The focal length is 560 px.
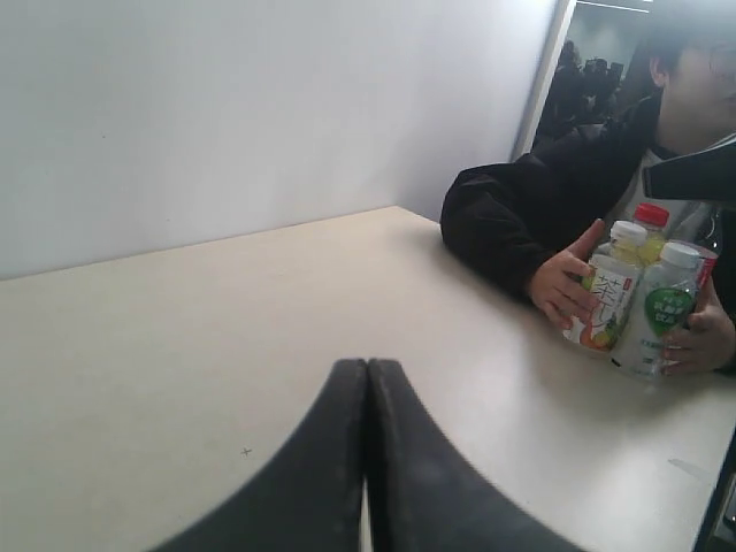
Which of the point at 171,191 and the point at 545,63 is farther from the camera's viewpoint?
the point at 545,63

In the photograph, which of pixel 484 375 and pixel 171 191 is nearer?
pixel 484 375

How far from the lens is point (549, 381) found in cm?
66.9

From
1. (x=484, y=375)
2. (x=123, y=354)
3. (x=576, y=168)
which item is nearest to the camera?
(x=123, y=354)

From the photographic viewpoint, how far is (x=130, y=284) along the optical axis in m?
0.703

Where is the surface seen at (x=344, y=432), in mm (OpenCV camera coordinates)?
(-3, 28, 86)

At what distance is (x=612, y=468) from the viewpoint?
0.544 m

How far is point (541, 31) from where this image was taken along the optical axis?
1357 millimetres

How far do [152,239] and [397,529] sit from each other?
2.581 ft

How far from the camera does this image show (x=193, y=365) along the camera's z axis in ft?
1.890

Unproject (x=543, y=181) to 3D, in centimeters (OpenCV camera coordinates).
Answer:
(29.7, -11.6, 95.0)

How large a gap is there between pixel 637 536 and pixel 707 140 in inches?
21.21

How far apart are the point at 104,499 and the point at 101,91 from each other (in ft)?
1.493

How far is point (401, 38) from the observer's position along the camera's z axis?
3.292 ft

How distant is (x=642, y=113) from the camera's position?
856 millimetres

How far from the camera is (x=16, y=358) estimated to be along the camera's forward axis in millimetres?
539

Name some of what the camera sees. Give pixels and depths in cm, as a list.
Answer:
- table (173, 345): 60.1 cm
- floral label (610, 293): 67.5 cm
- black jacket (518, 219): 89.3 cm
- green label (657, 316): 65.6 cm
- red-capped bottle (651, 215): 66.3 cm

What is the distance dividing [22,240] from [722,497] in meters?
0.778
